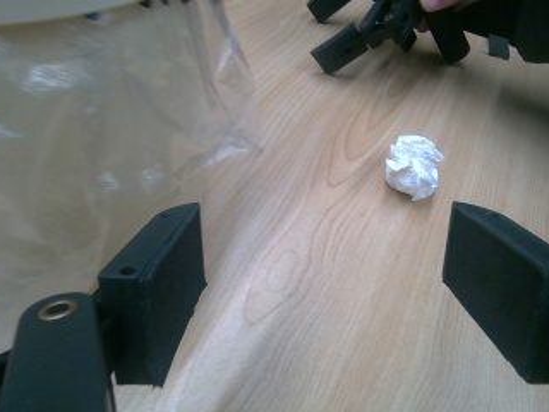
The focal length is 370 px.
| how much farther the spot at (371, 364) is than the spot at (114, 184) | 5.2 cm |
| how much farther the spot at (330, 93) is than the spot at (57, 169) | 19.1 cm |
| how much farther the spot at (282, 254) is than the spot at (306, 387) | 3.9 cm |
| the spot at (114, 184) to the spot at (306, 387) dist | 10.6 cm |
